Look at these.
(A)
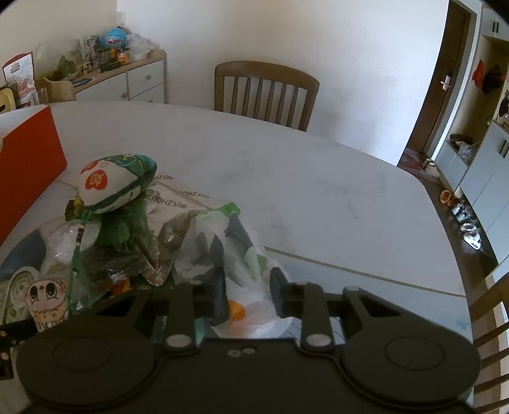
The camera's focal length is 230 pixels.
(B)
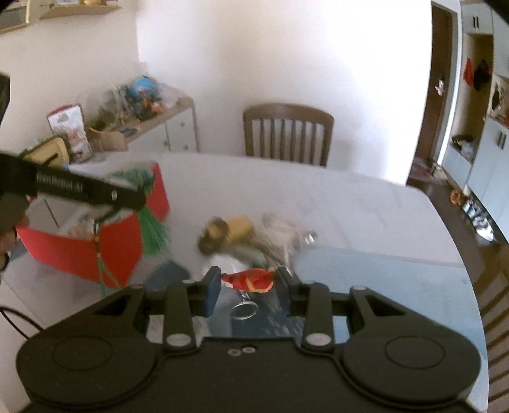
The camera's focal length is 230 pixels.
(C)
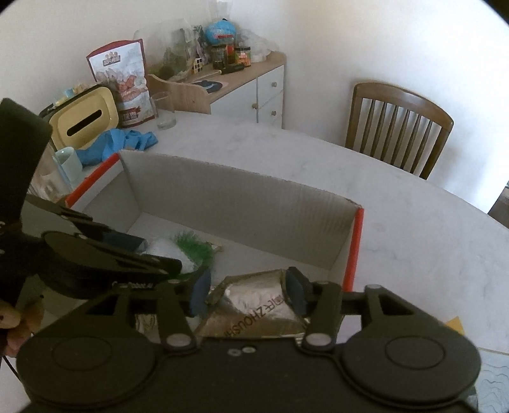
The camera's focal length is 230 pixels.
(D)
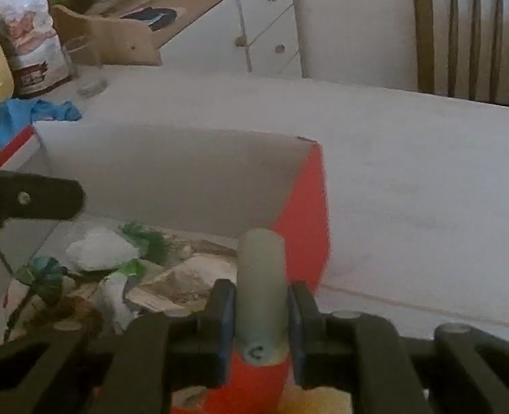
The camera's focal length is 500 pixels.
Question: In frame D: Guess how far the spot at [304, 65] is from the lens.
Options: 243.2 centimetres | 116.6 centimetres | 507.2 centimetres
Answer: 116.6 centimetres

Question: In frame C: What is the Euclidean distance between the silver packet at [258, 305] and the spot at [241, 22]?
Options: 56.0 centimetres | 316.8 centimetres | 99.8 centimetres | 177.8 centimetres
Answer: 99.8 centimetres

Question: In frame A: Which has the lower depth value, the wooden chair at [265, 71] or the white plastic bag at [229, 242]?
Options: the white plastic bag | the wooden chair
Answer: the white plastic bag

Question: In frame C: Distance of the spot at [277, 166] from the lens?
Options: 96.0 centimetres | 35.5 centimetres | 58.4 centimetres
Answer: 35.5 centimetres

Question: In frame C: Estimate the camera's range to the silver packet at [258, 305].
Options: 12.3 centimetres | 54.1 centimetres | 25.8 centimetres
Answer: 12.3 centimetres

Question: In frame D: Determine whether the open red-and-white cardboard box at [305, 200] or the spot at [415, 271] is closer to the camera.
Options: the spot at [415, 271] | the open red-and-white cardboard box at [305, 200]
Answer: the open red-and-white cardboard box at [305, 200]

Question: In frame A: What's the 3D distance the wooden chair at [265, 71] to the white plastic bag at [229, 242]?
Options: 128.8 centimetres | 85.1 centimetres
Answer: 85.1 centimetres

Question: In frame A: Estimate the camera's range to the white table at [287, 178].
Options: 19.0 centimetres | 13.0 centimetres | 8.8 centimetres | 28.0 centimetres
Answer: 28.0 centimetres

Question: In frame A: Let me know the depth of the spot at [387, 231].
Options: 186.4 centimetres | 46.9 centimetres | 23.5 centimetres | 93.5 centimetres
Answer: 23.5 centimetres

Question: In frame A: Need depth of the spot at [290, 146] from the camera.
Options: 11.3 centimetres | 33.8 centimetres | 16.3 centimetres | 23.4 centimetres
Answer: 33.8 centimetres

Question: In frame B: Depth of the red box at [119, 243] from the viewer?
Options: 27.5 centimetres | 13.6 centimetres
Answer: 27.5 centimetres

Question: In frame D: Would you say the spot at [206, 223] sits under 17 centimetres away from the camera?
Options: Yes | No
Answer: No

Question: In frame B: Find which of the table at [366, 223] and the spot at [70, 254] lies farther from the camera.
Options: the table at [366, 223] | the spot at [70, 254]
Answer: the table at [366, 223]

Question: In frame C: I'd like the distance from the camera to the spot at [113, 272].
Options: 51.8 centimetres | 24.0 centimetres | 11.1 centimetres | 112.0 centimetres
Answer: 11.1 centimetres

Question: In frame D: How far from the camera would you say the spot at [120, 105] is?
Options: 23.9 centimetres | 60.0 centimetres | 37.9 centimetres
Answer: 60.0 centimetres

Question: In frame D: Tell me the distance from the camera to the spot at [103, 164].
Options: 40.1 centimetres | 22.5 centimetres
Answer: 40.1 centimetres

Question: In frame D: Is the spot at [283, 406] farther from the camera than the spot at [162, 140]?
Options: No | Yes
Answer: No

